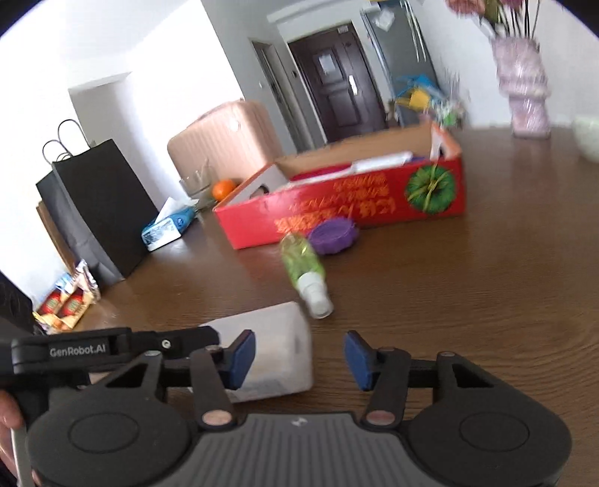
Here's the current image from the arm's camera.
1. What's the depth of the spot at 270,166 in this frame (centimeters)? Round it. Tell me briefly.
That's 53 cm.
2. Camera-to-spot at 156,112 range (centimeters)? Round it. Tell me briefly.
Around 278 cm.
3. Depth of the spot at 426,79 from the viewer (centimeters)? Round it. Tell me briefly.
I'd say 194 cm.
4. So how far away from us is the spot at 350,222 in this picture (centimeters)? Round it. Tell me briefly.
Roughly 31 cm.
